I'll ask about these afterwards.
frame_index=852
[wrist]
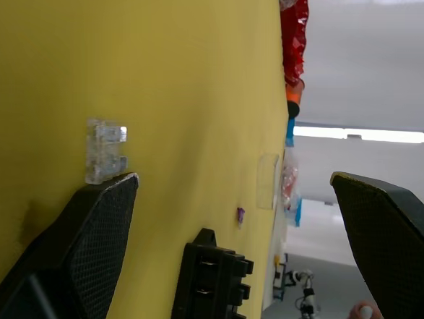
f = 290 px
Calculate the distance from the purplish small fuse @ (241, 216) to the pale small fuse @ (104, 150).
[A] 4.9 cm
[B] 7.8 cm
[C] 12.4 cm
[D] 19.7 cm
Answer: D
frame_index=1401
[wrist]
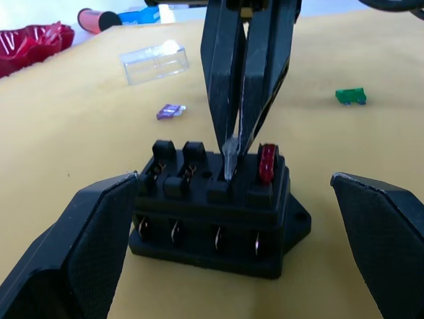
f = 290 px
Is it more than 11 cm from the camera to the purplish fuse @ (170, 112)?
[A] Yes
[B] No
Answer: A
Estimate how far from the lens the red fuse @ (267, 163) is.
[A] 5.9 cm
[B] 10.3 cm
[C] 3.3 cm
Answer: B
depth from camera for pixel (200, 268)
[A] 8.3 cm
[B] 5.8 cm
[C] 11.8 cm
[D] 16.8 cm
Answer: C
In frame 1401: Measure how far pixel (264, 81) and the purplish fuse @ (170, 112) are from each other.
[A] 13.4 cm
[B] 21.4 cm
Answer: A
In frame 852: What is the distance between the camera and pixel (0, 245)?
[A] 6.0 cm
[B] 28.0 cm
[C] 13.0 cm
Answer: A
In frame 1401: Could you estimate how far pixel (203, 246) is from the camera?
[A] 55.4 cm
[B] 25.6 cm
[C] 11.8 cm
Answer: C
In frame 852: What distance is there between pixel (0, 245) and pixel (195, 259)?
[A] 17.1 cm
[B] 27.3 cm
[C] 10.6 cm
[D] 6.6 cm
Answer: C
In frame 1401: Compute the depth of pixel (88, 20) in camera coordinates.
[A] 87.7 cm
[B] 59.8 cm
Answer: B
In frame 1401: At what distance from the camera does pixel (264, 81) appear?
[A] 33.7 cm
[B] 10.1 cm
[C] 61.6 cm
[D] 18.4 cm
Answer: B
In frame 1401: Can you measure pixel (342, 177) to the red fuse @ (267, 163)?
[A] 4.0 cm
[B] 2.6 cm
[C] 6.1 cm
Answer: B
